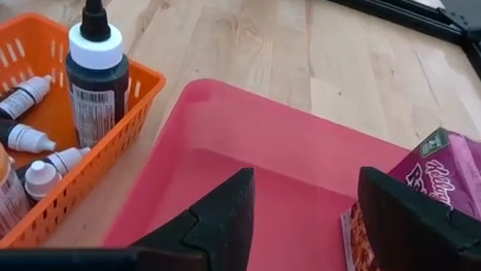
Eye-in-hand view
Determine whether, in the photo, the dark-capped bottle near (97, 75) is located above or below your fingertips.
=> The dark-capped bottle near (97, 75) appears above the fingertips in the photo.
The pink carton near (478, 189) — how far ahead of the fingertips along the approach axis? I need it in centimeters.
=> Around 5 centimeters to go.
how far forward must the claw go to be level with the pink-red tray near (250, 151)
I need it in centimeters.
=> The pink-red tray near (250, 151) is 16 centimeters ahead.
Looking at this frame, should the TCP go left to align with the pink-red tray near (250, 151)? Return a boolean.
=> true
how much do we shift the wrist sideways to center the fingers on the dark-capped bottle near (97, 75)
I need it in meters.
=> Should be 0.11 meters to the left.
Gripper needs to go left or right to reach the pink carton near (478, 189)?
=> right
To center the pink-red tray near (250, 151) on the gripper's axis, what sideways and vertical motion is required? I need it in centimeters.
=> It's 3 centimeters to the left and 7 centimeters down.
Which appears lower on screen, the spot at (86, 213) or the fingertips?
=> The spot at (86, 213) is lower in the image.
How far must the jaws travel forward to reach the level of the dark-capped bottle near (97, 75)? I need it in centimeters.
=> Estimated 9 centimeters.
